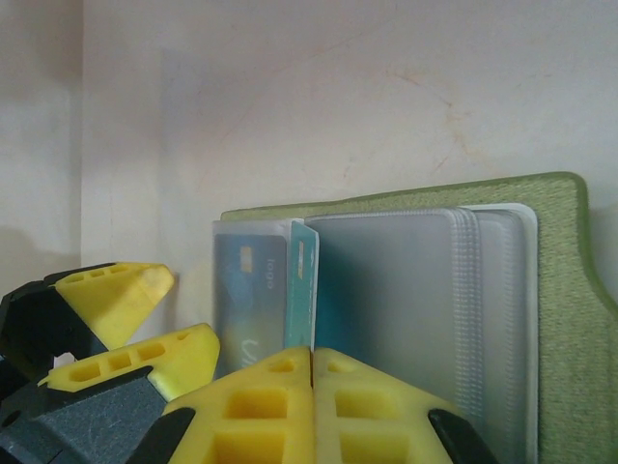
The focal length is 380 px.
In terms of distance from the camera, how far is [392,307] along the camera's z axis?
0.328 feet

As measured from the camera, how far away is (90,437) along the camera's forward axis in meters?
0.128

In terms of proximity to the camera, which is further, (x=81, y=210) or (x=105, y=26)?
(x=81, y=210)

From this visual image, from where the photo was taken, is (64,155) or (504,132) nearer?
(504,132)

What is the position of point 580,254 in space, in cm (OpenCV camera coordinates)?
(5.3, 0.4, 7.2)

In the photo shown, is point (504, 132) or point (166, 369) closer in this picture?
point (504, 132)

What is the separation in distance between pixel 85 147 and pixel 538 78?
1.892 ft

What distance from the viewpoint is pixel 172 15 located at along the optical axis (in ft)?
0.842

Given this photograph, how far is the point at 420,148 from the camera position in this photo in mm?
105

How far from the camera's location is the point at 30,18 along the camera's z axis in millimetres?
540

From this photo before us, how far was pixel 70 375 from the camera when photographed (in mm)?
137

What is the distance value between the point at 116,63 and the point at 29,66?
26.7 centimetres

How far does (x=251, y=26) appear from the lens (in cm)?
17.6

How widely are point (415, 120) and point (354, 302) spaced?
0.054m

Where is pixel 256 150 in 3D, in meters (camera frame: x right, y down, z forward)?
(-0.023, -0.037, 0.172)

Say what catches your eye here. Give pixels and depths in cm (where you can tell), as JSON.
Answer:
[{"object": "card holder", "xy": [406, 300], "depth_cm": 9.6}, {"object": "clear sleeve", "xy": [386, 301]}]

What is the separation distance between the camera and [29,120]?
547 millimetres

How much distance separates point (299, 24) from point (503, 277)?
121mm
